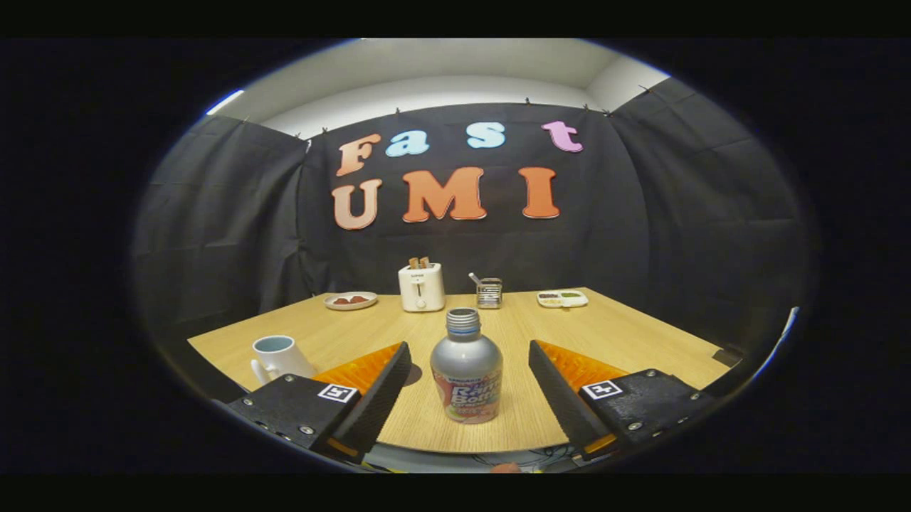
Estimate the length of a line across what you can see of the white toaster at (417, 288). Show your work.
Actual size ≈ 13.6 cm
Endpoints: (401, 291), (443, 285)
Size in the image = √((443 − 401)² + (291 − 285)²) = 42 px
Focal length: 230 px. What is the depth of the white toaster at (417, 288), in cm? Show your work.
Distance = focal length × actual size / size in the image = 230 × 13.6 / 42 = 74.5 cm
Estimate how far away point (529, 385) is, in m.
0.274
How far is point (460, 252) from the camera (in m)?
0.959
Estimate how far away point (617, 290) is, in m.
0.864
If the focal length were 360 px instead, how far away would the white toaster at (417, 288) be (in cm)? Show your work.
Distance = focal length × actual size / size in the image = 360 × 13.6 / 42 = 116.6 cm
